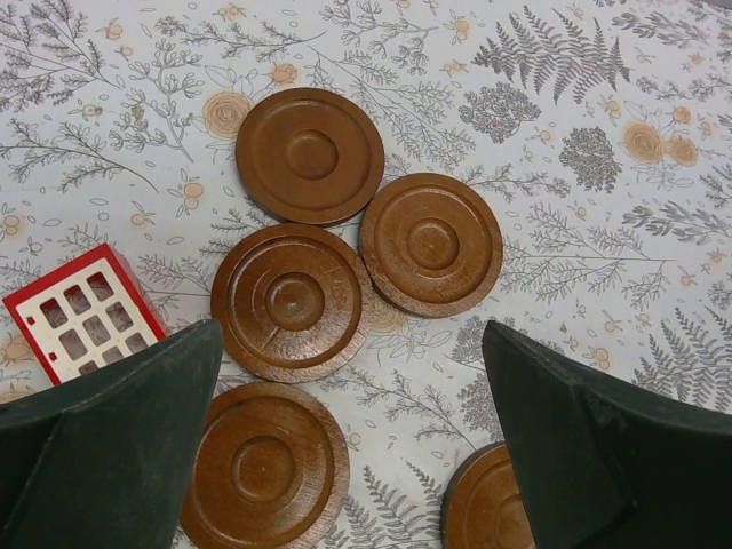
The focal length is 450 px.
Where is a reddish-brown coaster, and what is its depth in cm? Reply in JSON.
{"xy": [309, 148], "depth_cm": 33.3}
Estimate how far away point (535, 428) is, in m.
0.108
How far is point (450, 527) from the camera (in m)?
0.287
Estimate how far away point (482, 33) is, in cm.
39.4
